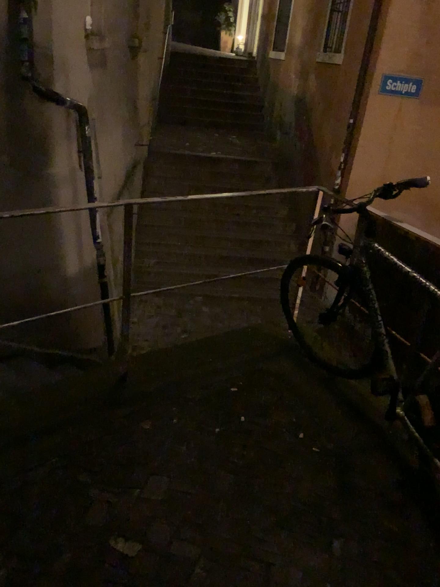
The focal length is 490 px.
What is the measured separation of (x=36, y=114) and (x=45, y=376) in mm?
1688

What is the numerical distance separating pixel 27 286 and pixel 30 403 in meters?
1.72

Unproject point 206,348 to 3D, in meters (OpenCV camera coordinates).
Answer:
(-0.07, 0.35, 2.74)

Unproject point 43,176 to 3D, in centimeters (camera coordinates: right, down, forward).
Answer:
(-122, -76, 337)

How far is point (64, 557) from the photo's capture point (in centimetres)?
153

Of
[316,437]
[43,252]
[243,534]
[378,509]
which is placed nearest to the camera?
[243,534]

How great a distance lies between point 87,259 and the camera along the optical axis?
4.11 m

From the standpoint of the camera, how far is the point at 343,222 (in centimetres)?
239

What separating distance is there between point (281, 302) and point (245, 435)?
85 centimetres

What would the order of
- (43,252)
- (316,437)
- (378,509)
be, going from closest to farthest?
(378,509) < (316,437) < (43,252)

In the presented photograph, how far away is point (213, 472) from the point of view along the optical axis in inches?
75.1

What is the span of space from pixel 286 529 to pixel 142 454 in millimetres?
627

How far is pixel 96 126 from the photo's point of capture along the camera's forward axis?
402 centimetres

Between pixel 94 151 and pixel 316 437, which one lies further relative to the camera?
pixel 94 151

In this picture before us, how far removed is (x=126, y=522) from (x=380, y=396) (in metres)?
1.33

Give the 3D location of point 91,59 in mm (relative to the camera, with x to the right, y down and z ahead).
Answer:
(-1012, -1804, 3857)

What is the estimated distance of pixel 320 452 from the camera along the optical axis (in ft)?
6.84

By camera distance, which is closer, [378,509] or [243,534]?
[243,534]

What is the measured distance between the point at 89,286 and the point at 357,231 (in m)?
2.61

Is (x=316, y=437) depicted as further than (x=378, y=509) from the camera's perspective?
Yes

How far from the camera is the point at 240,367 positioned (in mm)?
2607

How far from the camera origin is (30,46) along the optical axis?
2.95 meters

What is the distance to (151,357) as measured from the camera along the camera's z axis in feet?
8.51
